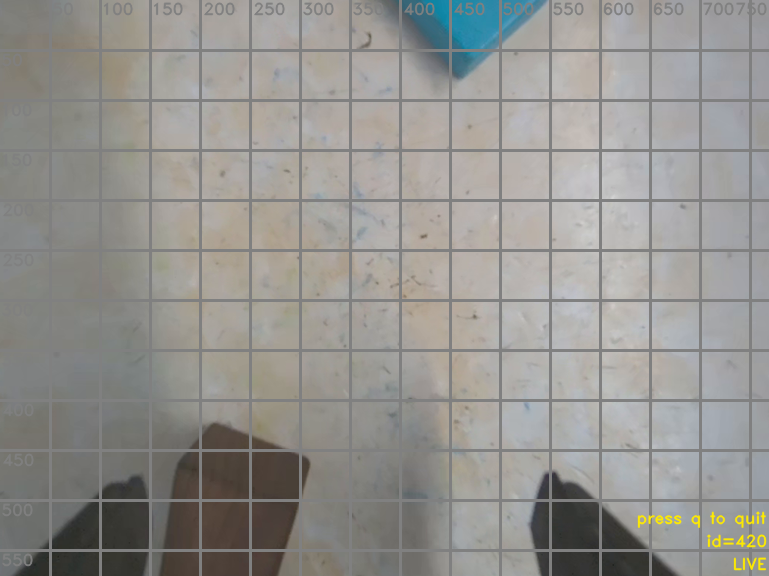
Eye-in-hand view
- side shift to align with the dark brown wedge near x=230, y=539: left 21 mm
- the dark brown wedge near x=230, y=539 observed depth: 106 mm
